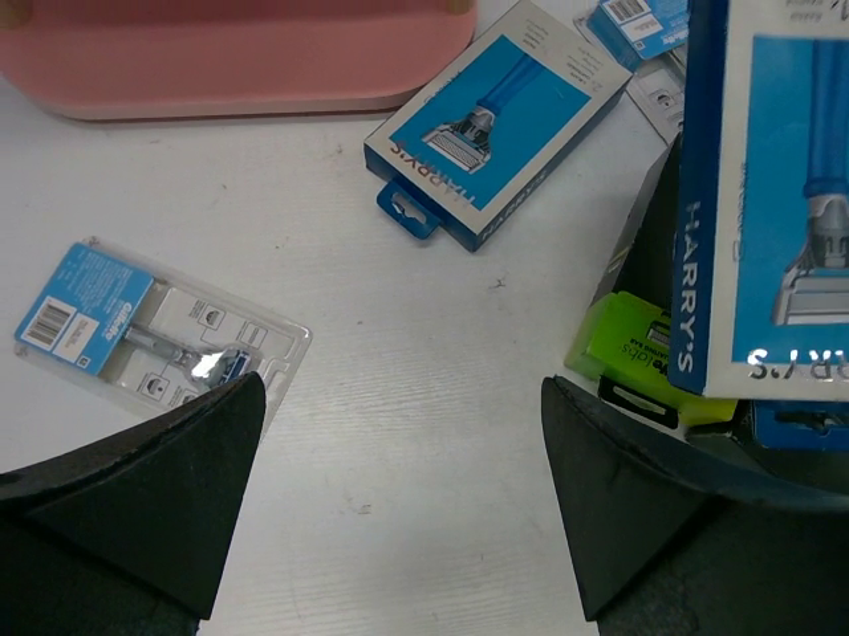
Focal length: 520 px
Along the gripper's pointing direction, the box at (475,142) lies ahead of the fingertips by 267 mm.
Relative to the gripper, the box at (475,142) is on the right.
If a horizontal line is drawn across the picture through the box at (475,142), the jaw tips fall below it.
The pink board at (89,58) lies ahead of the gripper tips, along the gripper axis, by 337 mm.
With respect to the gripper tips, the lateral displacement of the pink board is 264 mm to the left.
